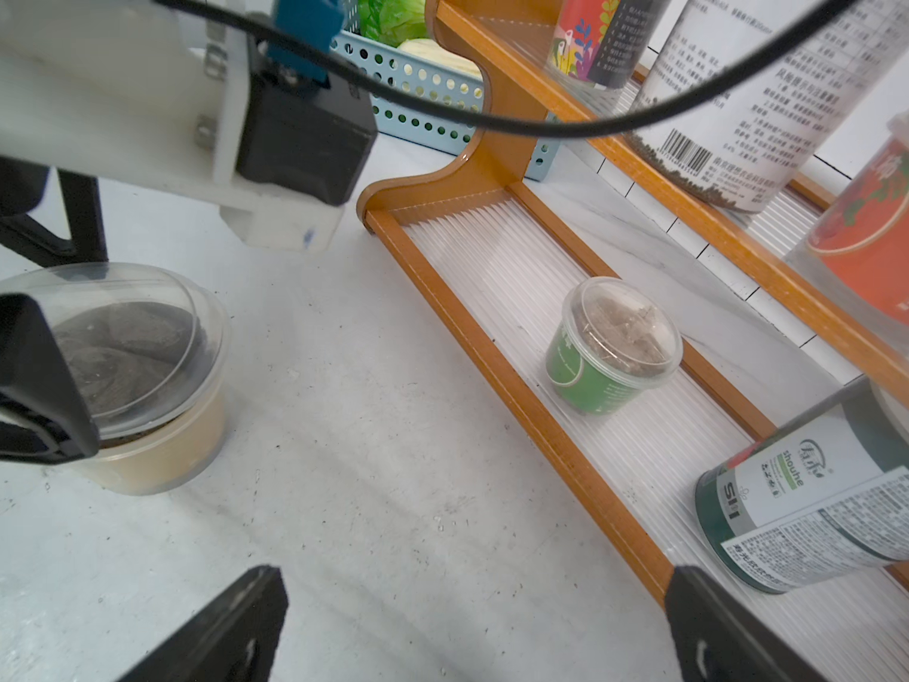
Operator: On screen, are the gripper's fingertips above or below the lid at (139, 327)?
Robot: The gripper's fingertips appear below the lid at (139, 327) in the picture.
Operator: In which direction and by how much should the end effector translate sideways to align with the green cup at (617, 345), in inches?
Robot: Around 3.2 inches right.
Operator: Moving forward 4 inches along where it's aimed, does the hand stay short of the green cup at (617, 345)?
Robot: Yes.
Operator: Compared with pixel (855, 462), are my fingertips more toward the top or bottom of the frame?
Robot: The fingertips are nearer the bottom of the frame than pixel (855, 462).
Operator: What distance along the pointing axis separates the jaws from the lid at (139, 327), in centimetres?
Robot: 9.6 centimetres in the pointing direction.
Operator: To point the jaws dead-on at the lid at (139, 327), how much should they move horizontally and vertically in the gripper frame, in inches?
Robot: The gripper should go 5.8 inches left and 0.9 inches up.
